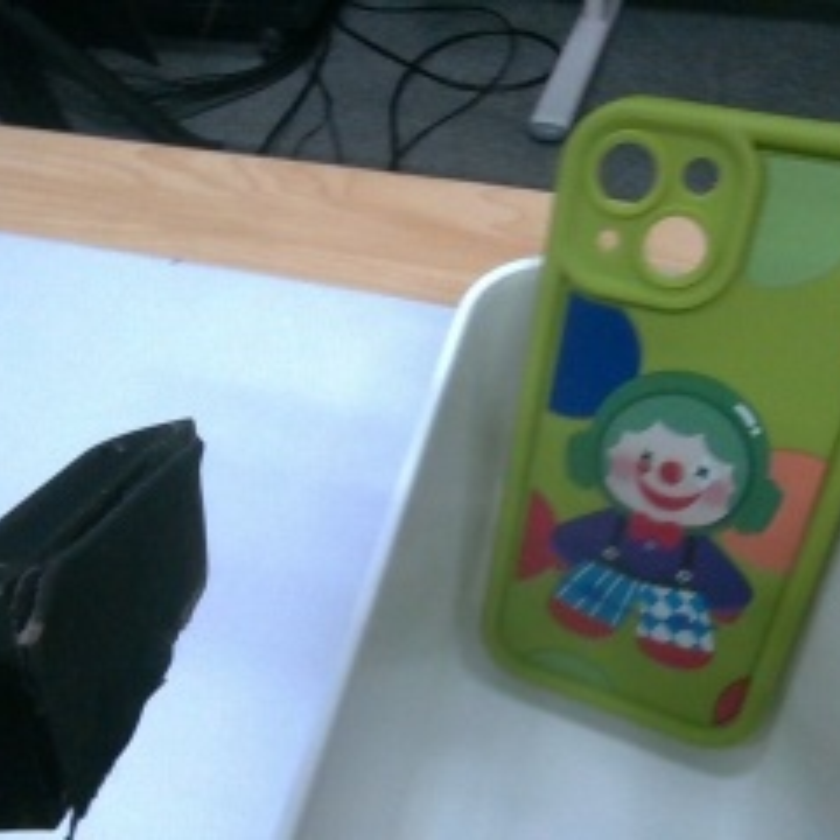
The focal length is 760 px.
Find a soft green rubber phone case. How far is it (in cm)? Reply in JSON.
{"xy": [747, 232], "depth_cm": 15.3}
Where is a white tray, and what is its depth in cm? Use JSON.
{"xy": [463, 757], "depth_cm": 20.6}
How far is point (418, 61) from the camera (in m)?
1.52
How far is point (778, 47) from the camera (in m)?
1.45
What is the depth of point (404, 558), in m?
0.16
